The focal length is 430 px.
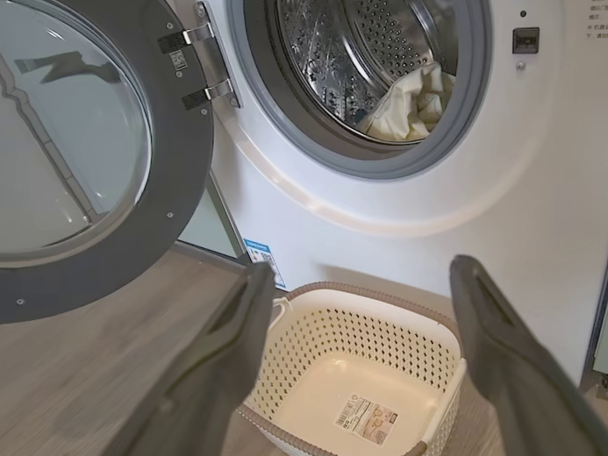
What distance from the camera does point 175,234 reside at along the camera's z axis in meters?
0.629

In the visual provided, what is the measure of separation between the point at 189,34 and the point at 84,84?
134 mm

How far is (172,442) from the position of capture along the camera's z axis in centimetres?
7.0

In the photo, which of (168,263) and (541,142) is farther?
(168,263)

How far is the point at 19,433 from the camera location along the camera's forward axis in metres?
0.788

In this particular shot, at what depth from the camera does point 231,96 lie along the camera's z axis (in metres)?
0.613

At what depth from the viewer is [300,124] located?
0.586 meters

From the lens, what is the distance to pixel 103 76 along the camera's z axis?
1.686 feet

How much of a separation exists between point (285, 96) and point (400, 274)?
0.295 metres

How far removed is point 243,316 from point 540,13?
0.351m

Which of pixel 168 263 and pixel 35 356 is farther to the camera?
pixel 168 263

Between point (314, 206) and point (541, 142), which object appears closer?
point (541, 142)

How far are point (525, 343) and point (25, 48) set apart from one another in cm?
55.3

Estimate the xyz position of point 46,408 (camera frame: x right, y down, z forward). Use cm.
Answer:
(-45.2, 31.9, 81.9)

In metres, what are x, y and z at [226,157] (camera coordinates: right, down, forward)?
(-0.118, -0.110, 0.680)

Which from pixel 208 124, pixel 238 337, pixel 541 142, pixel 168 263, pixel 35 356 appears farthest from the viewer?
pixel 168 263

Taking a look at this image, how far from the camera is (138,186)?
0.569 metres

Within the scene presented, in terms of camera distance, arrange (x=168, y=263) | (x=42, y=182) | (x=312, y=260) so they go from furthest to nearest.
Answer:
(x=168, y=263)
(x=312, y=260)
(x=42, y=182)

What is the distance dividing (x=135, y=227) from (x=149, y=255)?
0.168 feet

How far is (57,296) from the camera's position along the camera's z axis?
0.573 metres

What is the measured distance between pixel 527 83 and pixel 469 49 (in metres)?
0.061

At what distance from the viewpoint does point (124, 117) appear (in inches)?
21.39

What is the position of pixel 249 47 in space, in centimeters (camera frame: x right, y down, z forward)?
(-6.7, -22.4, 53.7)
